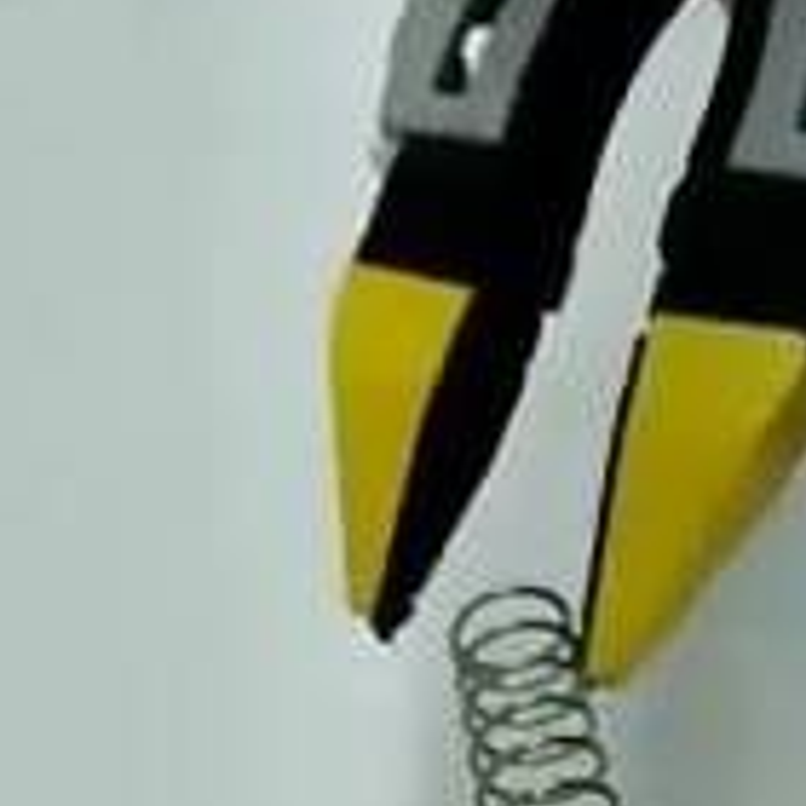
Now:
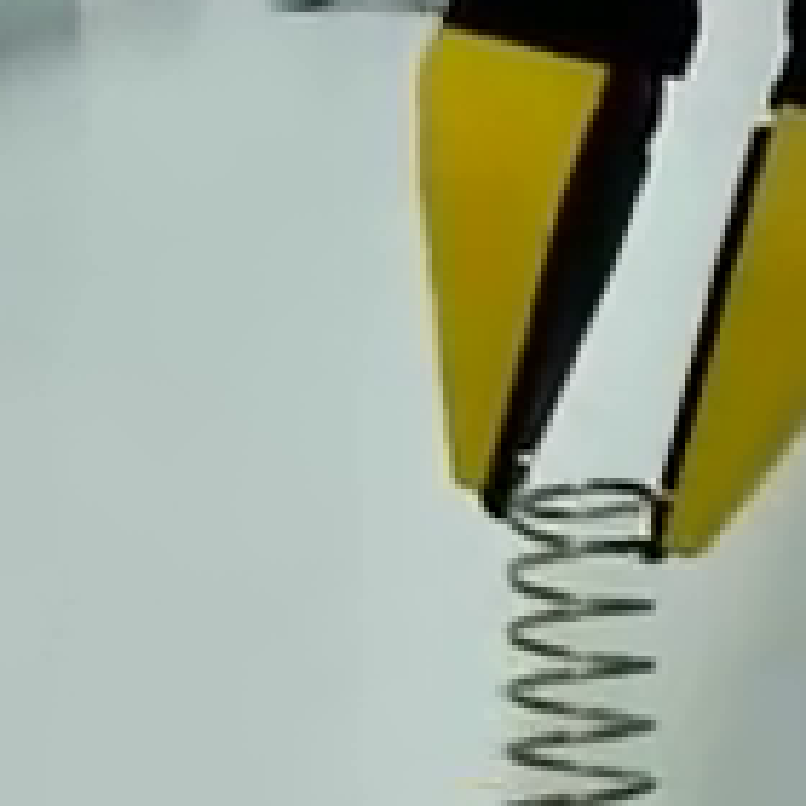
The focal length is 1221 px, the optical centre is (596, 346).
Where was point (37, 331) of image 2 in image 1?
out of view
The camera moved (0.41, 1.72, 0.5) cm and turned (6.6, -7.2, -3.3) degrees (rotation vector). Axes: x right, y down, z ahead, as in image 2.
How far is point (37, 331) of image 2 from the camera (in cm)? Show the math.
In image 1: out of view, so can't triangulate
Depth by eye ≈ 36.4 cm
